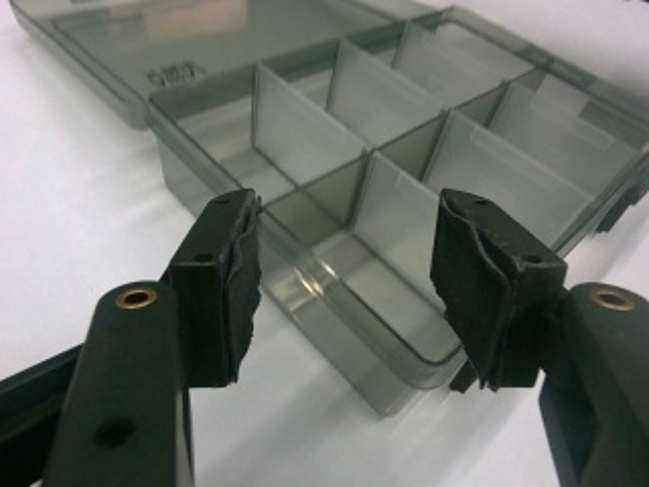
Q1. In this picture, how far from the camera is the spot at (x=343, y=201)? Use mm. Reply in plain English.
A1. The picture puts the spot at (x=343, y=201) at a depth of 161 mm.

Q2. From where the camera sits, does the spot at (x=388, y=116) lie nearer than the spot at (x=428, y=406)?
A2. no

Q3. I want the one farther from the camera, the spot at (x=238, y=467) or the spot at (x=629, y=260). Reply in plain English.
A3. Between the spot at (x=238, y=467) and the spot at (x=629, y=260), the object deeper in the scene is the spot at (x=629, y=260).

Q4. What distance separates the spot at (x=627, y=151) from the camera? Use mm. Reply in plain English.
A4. The range from the camera to the spot at (x=627, y=151) is 183 mm.

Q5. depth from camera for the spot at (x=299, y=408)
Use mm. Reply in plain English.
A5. The picture puts the spot at (x=299, y=408) at a depth of 134 mm.

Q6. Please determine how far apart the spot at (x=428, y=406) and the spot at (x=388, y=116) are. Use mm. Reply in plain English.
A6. Measured point to point, the spot at (x=428, y=406) and the spot at (x=388, y=116) are 125 mm apart.

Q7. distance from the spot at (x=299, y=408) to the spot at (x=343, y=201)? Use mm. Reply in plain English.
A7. The segment joining the spot at (x=299, y=408) and the spot at (x=343, y=201) has a length of 72 mm.

